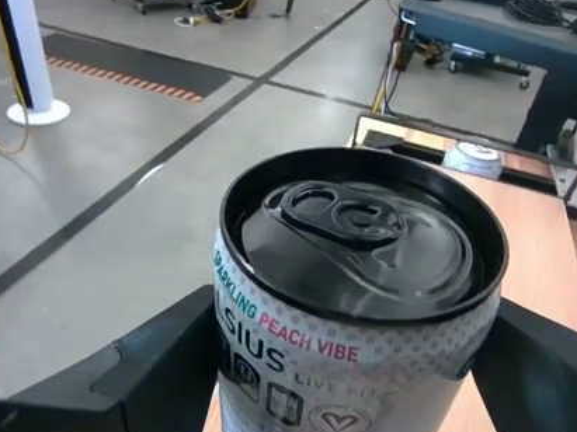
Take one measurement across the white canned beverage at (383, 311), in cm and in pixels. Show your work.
Real size ≈ 5.4 cm
Endpoints: (215, 311), (497, 311)
Size in the image = 497 − 215 = 282 px
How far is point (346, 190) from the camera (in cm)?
10.0
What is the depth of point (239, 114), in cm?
270.1
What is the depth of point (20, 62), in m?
2.172
